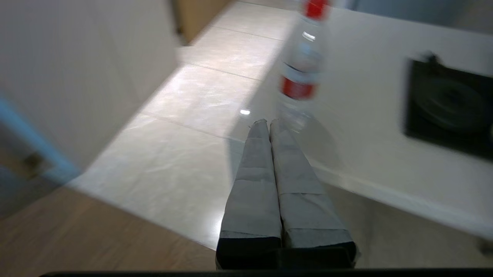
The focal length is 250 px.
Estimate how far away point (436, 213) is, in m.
0.383
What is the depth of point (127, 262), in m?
1.166
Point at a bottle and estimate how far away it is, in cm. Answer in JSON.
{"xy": [305, 51], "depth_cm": 35.9}
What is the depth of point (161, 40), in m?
1.791
